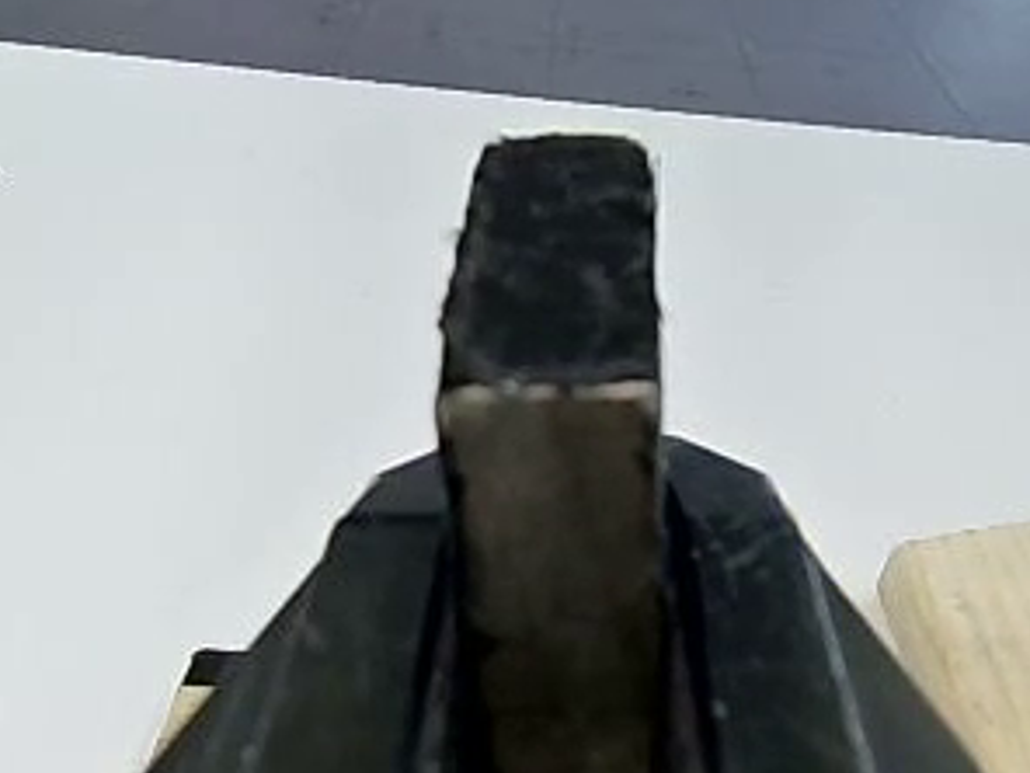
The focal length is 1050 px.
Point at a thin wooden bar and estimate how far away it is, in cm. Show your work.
Position in the image: (561, 715)
Endpoints: (474, 666), (655, 666)
Apparent size = 655 − 474 = 181 px
Physical size ≈ 1.2 cm
Distance from the camera = focal length × physical size / apparent size = 1050 × 1.2 / 181 = 7.0 cm
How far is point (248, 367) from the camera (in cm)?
26.8
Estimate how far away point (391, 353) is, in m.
0.278
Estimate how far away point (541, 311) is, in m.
0.066
